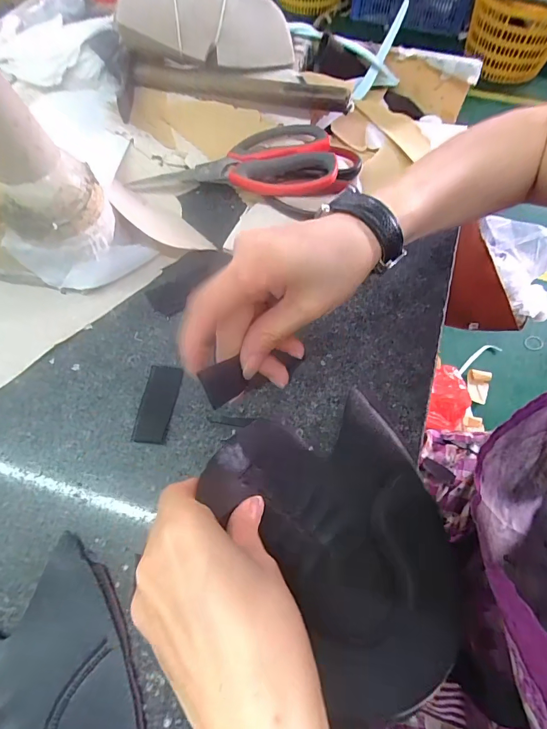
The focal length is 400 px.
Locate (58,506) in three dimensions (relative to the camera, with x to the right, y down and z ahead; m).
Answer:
(-0.137, 0.091, 0.252)

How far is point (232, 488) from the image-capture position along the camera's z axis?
243 mm

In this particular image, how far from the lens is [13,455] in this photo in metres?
0.27

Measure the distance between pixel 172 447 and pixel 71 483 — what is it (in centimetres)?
6.7

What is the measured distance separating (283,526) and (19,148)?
290mm

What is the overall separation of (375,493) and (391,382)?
0.278 feet

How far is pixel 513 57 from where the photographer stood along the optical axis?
1525mm

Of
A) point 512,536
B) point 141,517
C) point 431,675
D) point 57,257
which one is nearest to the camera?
point 431,675

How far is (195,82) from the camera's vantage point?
399 mm

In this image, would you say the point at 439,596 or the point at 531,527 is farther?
the point at 531,527

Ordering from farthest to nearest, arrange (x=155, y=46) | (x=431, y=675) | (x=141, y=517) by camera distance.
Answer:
(x=155, y=46), (x=141, y=517), (x=431, y=675)

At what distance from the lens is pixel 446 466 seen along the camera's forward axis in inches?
15.18

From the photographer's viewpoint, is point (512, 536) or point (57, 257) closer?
point (512, 536)

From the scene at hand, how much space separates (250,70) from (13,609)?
18.87 inches

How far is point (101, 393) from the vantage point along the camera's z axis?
0.952 feet

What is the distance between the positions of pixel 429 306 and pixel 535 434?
0.12 metres

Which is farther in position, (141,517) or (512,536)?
(512,536)

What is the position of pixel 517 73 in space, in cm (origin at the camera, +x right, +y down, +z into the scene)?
(97.5, -116.2, 158.0)

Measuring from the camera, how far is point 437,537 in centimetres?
24.8

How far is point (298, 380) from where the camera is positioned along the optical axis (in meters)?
0.30

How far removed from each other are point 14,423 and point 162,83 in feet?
1.19

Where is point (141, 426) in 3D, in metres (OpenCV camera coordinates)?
(-0.093, 0.043, 0.278)

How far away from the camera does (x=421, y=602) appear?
9.02 inches
